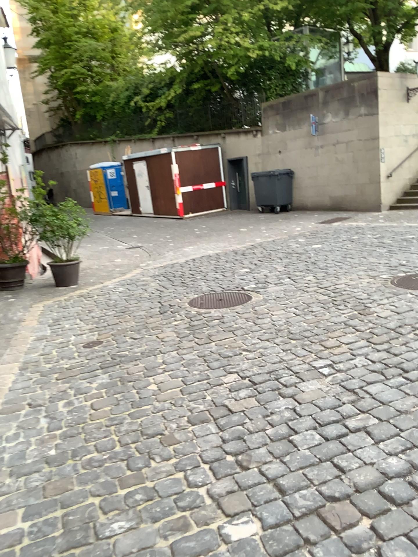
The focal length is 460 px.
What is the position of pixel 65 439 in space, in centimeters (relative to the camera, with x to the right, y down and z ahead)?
(-82, 92, 262)

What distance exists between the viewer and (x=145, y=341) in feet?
13.4

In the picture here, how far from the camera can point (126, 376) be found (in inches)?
133

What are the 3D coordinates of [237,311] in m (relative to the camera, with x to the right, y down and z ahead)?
(0.28, 0.35, 4.68)

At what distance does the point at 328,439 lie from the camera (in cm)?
238

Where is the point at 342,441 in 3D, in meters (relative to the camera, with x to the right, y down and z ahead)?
(0.67, 0.84, 2.35)

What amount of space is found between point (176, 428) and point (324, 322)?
1.94 m

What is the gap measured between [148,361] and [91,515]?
65.1 inches

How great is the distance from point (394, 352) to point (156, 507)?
2.06 m

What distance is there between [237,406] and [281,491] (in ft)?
2.57

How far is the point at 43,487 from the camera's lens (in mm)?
2236

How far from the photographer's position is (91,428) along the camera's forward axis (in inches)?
107

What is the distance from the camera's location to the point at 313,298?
4.80 metres

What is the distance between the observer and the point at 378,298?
4551 millimetres

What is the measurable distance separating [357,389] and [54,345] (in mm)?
2678

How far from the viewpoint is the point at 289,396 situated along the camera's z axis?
2.85 m

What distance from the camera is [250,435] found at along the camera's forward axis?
2490 mm

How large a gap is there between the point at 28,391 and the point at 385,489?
7.95 feet
